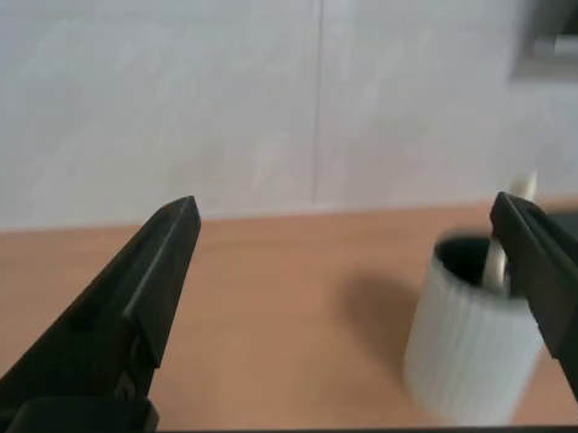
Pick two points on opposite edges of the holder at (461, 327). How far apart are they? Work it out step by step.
True size ≈ 13.5 cm
Opposite edges: (414, 314), (538, 350)
Size in pixels = √((538 − 414)² + (350 − 314)²) = 129 px
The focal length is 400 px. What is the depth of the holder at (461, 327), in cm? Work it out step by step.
Depth = focal length × true size ÷ size in pixels = 400 × 13.5 ÷ 129 = 41.9 cm
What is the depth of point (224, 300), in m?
0.647
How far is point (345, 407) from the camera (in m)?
0.493
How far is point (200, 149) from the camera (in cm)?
82.3
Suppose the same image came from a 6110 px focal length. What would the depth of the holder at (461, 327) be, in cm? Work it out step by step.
Depth = focal length × true size ÷ size in pixels = 6110 × 13.5 ÷ 129 = 639.4 cm
